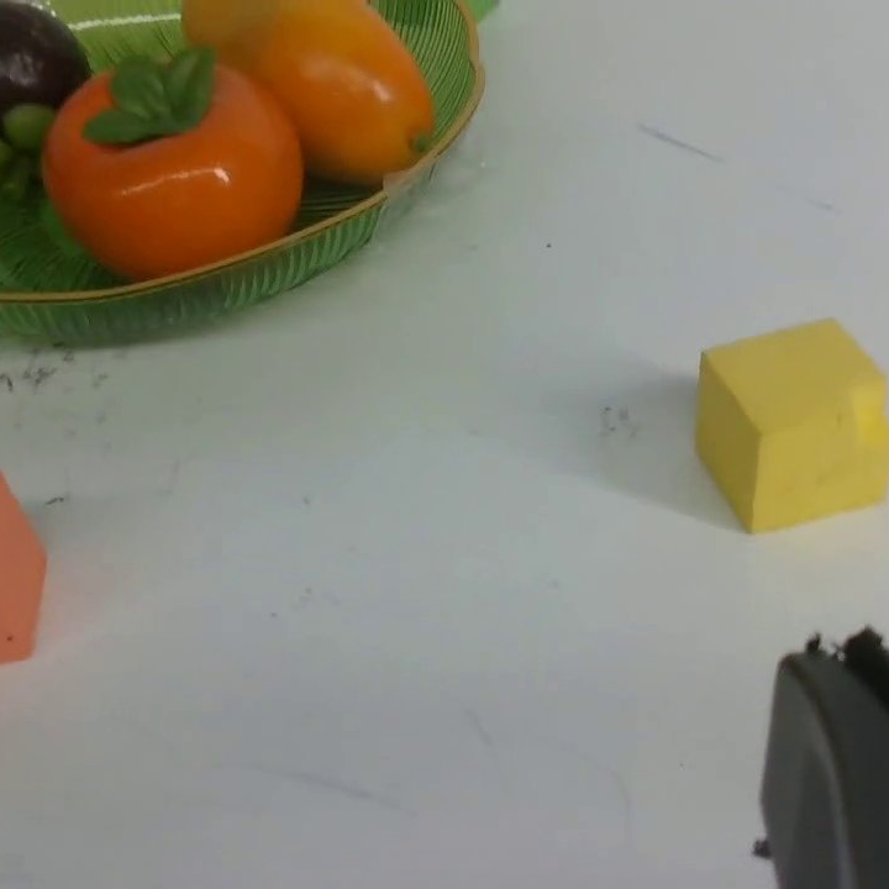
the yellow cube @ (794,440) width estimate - 48 mm
